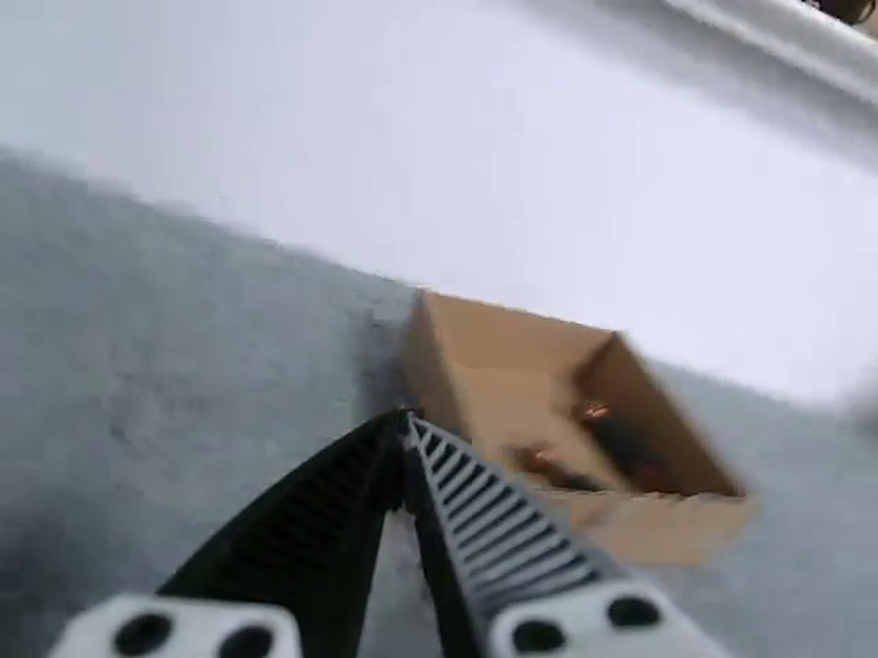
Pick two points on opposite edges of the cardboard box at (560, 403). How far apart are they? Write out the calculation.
Physical span ~ 20.5 cm
Endpoints: (418, 298), (736, 533)
Span in pixels = sqrt((736 - 418)**2 + (533 - 298)**2) = 395 px
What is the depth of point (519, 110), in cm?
42.0
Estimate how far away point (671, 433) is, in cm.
36.4
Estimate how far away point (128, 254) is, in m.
0.371
